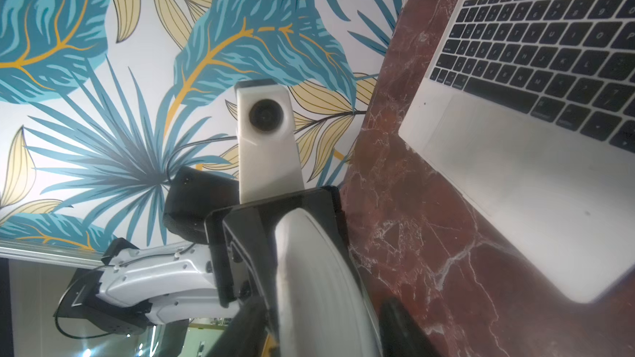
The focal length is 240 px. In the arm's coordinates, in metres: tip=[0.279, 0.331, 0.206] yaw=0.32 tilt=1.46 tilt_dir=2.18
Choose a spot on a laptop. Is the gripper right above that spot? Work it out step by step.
Laptop: pixel (540, 118)
Going straight down, the gripper lands at: (619, 355)
Gap right in the image ≈ 0.056 m (measured parallel to the ground, though from here the point appears left of the landing spot)
Gap up in the image ≈ 0.150 m
Image right, in the arm's axes = (cos(yaw), sin(yaw)) = (cos(0.32), sin(0.32)) = (0.949, 0.315)
Image up, in the arm's axes = (-sin(yaw), cos(yaw)) = (-0.315, 0.949)
Move = gap right × image right + gap up × image up = 0.056 × (0.949, 0.315) + 0.150 × (-0.315, 0.949) = (0.006, 0.160) m
New position = tip + move = (0.279, 0.331) + (0.006, 0.160) = (0.285, 0.491) m
Length of the move = √(0.006² + 0.160²) = 0.160 m
Lined up (within 0.02 m)? 0.160 ≥ 0.02, so no
